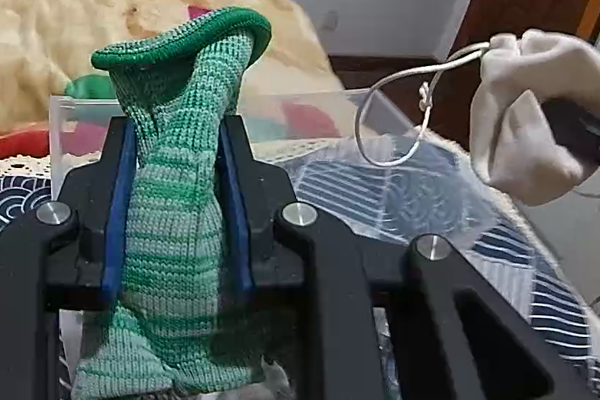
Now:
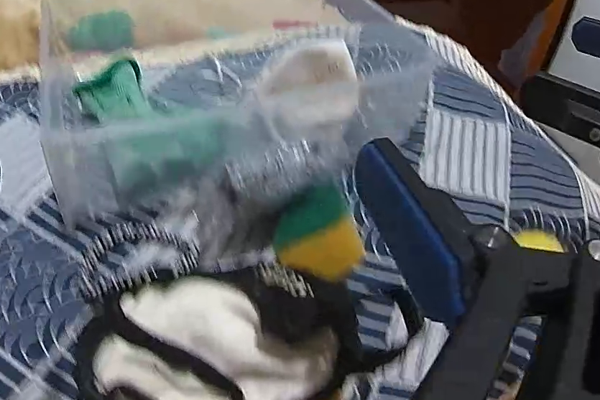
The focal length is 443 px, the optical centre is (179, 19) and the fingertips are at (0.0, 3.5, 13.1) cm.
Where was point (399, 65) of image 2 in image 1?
[430, 194]
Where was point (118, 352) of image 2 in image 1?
out of view
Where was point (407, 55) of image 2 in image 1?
[438, 182]
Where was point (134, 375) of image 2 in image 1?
out of view
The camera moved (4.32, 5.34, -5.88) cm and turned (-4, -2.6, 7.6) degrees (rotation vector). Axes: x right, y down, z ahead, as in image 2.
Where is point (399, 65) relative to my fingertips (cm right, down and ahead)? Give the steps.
In image 1: (430, 194)
Lens distortion: too large to triangulate
Depth ≈ 29.8 cm
Right of the camera ≈ 16.3 cm
Down from the camera ≈ 3.4 cm
Offset = (right, down, depth) − fingertips = (16.3, 3.4, 29.8) − (0.0, 3.5, 13.1) = (16.3, -0.1, 16.7) cm
Would closing now pinch that exact spot? no
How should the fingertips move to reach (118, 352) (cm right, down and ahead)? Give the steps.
In image 1: out of view, so can't triangulate
Depth ≈ 14.9 cm
Right of the camera ≈ -2.6 cm
Down from the camera ≈ 14.3 cm
Offset = (right, down, depth) − fingertips = (-2.6, 14.3, 14.9) − (0.0, 3.5, 13.1) = (-2.6, 10.8, 1.8) cm
Would closing now pinch that exact spot? no
